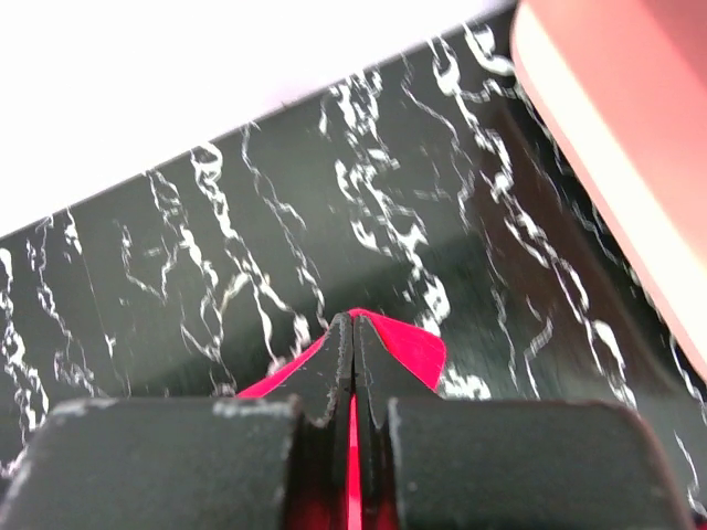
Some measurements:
The image puts the spot at (266, 87) at a depth of 34.5 cm.
In this image, the depth of the spot at (83, 274) is roughly 36.4 cm.
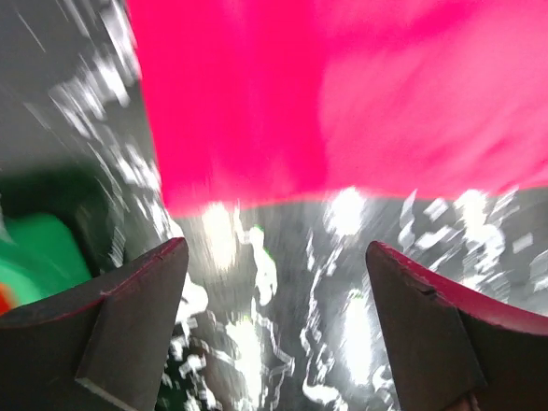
The image puts the spot at (165, 251) at a depth of 12.3 cm.
In this image, the depth of the spot at (278, 125) is roughly 18.2 cm.
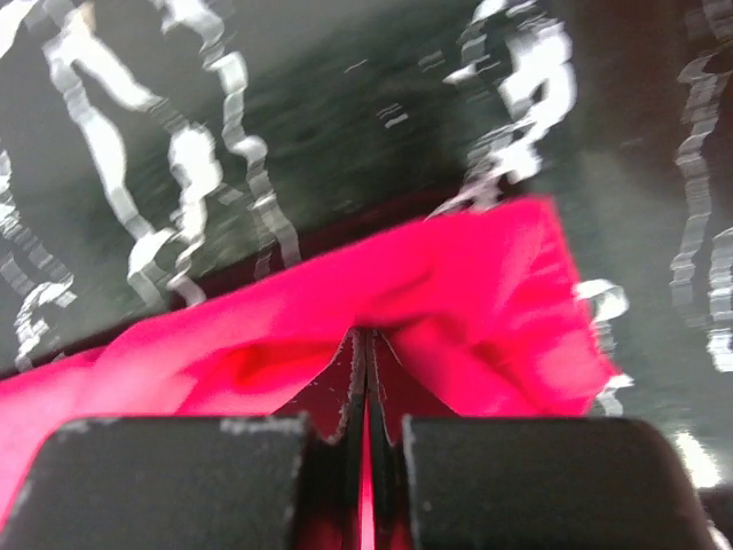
The image puts the spot at (52, 317) at a depth of 16.1 cm.
In this image, the depth of the spot at (622, 273) is roughly 14.5 cm.
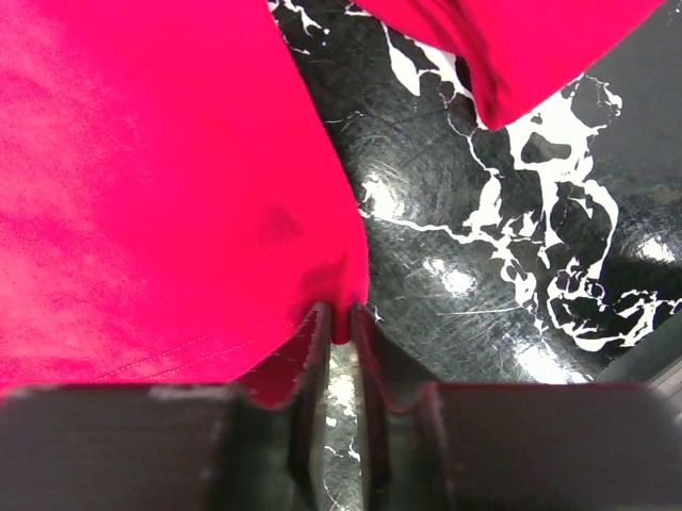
The image puts the spot at (606, 228) at a depth of 15.2 cm.
In this image, the depth of the spot at (268, 146) is roughly 13.1 cm.
